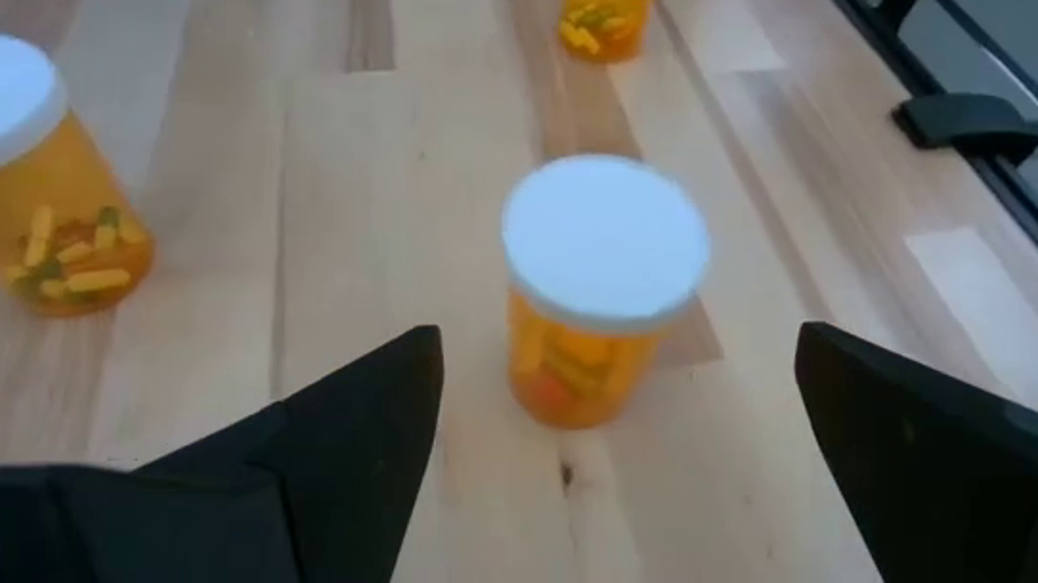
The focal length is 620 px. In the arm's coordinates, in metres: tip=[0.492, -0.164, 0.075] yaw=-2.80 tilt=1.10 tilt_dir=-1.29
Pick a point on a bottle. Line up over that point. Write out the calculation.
Bottle: pixel (603, 285)
Spot straight below the gripper: (578, 507)
Gap right in the image ≈ -0.002 m
Gap up in the image ≈ 0.020 m
Image right, in the arm's axes = (cos(yaw), sin(yaw)) = (cos(-2.80), sin(-2.80)) = (-0.942, -0.335)
Image up, in the arm's axes = (-sin(yaw), cos(yaw)) = (0.335, -0.942)
Move = gap right × image right + gap up × image up = -0.002 × (-0.942, -0.335) + 0.020 × (0.335, -0.942) = (0.009, -0.018) m
Target = tip + move = (0.492, -0.164) + (0.009, -0.018) = (0.501, -0.182) m
Length of the move = √(0.009² + (-0.018)²) = 0.02012 m
Lined up to begin with (within 0.02 m)? 0.02012 ≥ 0.02, so no
